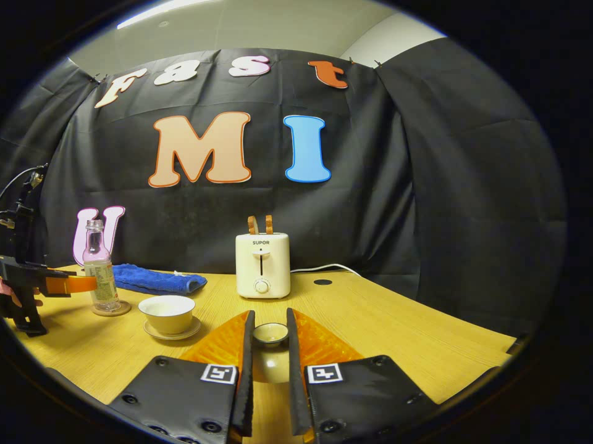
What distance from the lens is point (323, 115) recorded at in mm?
733

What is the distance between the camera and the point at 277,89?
69.8cm

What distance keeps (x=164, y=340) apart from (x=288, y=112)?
887 millimetres

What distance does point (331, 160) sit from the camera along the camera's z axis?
28.53 inches

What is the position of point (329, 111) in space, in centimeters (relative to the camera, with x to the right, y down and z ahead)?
(15.7, -54.3, 74.2)

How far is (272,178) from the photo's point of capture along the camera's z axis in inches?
26.97

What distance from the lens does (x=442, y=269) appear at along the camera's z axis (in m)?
0.55

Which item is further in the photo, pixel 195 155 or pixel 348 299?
pixel 195 155

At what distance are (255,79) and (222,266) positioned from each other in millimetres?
944

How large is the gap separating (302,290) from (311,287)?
1.17 inches

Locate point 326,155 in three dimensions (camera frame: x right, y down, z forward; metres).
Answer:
(0.119, -0.287, 0.722)

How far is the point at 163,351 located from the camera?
0.17m

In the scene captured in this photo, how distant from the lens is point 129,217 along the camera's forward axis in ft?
1.89

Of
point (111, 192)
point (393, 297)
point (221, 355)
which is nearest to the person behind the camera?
point (221, 355)

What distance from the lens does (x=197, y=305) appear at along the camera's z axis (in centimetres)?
36.8

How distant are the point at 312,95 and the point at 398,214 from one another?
0.68 metres

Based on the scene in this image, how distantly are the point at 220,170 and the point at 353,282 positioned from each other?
23.98 inches

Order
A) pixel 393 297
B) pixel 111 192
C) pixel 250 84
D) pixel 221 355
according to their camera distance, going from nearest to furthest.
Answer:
pixel 221 355 → pixel 393 297 → pixel 111 192 → pixel 250 84

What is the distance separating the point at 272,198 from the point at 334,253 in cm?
32.0

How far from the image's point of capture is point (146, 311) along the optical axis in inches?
7.69

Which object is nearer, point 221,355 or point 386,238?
point 221,355

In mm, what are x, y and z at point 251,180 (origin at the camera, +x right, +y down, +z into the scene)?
(-157, -167, 671)

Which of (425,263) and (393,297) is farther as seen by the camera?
(425,263)
